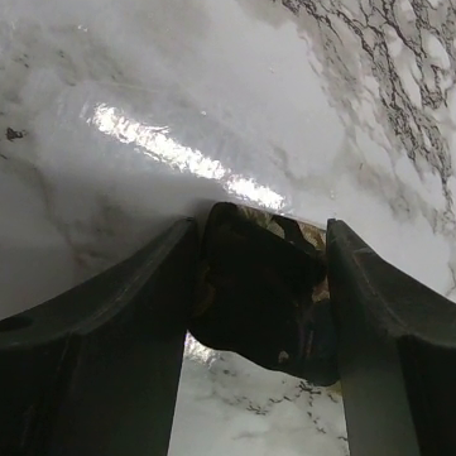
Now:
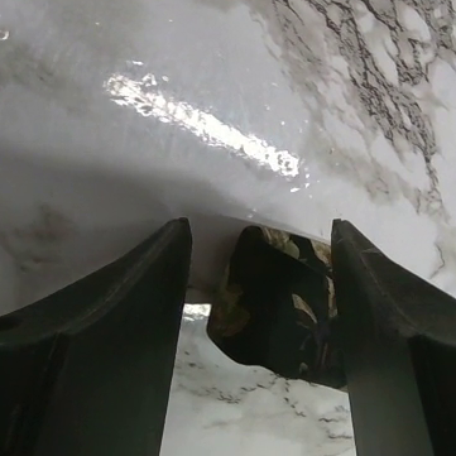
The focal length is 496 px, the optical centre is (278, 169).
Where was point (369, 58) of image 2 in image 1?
[397, 81]
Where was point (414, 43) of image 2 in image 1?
[436, 69]
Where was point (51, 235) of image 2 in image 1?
[108, 230]
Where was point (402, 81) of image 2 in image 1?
[424, 104]
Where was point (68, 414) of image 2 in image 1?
on the gripper
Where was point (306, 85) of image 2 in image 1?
[342, 101]
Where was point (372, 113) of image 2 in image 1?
[397, 132]
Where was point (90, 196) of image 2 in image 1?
[146, 194]
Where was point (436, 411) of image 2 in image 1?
on the gripper
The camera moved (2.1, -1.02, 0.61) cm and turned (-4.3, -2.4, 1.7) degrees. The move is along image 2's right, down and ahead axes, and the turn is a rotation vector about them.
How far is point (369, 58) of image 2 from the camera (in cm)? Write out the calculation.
Same point in image 1: (397, 81)
Lens distortion: small
With the camera's turn undone = (397, 81) rotated by (4.3, 2.4, -1.7) degrees = (418, 37)
Shift in x = 418 - 369 = 49 px
Pixels from centre = 418 - 278 = 140 px
Depth = (focal length * move right - pixels from centre * move ahead) / shift = (496 * 2.1 - 140 * 0.61) / 49 = (1041.6 - 85.4) / 49 = 956.2 / 49 = 19.5 cm
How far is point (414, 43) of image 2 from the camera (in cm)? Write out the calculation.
Same point in image 1: (436, 69)
Lens distortion: small
With the camera's turn undone = (436, 69) rotated by (4.3, 2.4, -1.7) degrees = (459, 23)
Shift in x = 459 - 414 = 45 px
Pixels from centre = 459 - 278 = 181 px
Depth = (focal length * move right - pixels from centre * move ahead) / shift = (496 * 2.1 - 181 * 0.61) / 45 = (1041.6 - 110.41) / 45 = 931.19 / 45 = 20.7 cm
